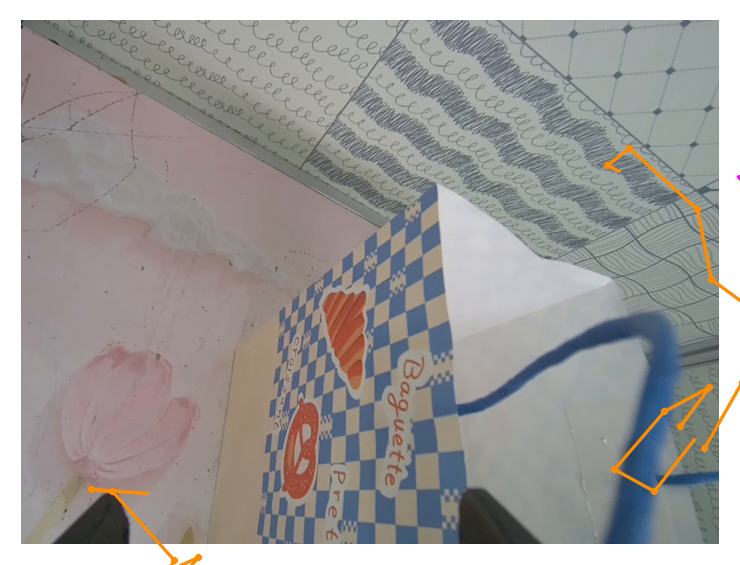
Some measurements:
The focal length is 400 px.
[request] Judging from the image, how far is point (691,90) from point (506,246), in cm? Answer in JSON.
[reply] {"answer_cm": 38.3}
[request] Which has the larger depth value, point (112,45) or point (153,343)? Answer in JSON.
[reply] {"answer": "point (112,45)"}
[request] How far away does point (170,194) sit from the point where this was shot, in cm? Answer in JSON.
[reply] {"answer_cm": 41.6}
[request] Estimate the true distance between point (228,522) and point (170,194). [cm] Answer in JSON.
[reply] {"answer_cm": 31.3}
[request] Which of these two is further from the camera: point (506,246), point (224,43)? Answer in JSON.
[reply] {"answer": "point (224,43)"}
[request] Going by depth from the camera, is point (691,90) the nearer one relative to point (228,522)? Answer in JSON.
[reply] {"answer": false}
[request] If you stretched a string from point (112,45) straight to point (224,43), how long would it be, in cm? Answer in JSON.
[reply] {"answer_cm": 14.3}
